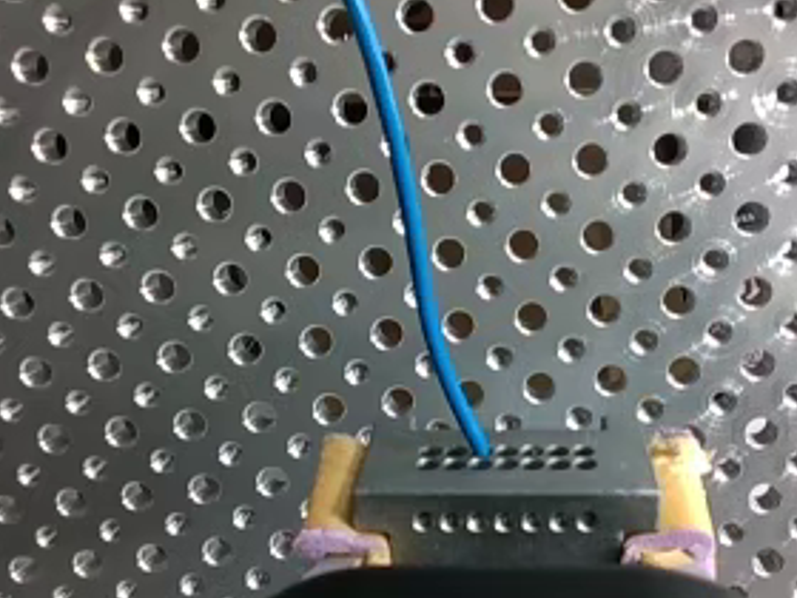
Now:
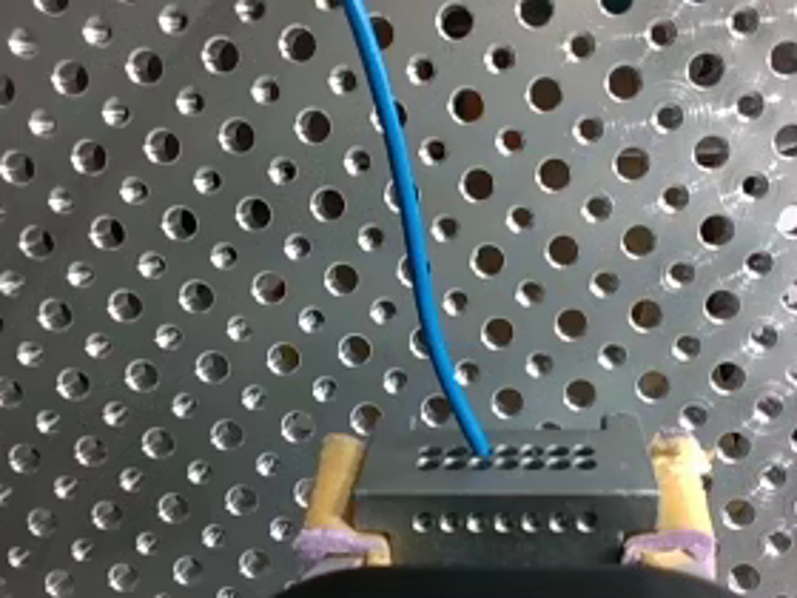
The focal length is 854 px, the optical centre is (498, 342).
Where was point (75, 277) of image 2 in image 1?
[107, 257]
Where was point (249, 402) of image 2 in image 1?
[281, 385]
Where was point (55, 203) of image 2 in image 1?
[88, 182]
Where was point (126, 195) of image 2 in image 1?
[160, 175]
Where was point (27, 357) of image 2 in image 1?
[57, 337]
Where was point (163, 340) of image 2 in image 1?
[196, 321]
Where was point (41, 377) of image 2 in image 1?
[71, 357]
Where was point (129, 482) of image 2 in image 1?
[160, 463]
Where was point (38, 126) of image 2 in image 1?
[72, 104]
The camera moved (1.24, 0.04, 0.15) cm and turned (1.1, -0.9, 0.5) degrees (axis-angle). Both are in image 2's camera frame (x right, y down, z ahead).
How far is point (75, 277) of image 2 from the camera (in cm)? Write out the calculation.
Match in image 1: (107, 257)
Lens distortion: small
Corrected for the turn = (107, 257) rotated by (-1.1, 0.9, -0.5) degrees = (123, 277)
Disparity in x = 123 - 75 = 48 px
Pixels from centre = 123 - 498 = -375 px
Depth = (focal length * move right - pixels from centre * move ahead) / disparity = (854 * 1.24 - (-375) * 0.15) / 48 = (1058.96 - (-56.25)) / 48 = 1115.21 / 48 = 23.2 cm
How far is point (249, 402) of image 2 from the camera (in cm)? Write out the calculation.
Match in image 1: (281, 385)
Lens distortion: small
Corrected for the turn = (281, 385) rotated by (-1.1, 0.9, -0.5) degrees = (295, 403)
Disparity in x = 295 - 249 = 46 px
Pixels from centre = 295 - 498 = -203 px
Depth = (focal length * move right - pixels from centre * move ahead) / disparity = (854 * 1.24 - (-203) * 0.15) / 46 = (1058.96 - (-30.45)) / 46 = 1089.41 / 46 = 23.7 cm
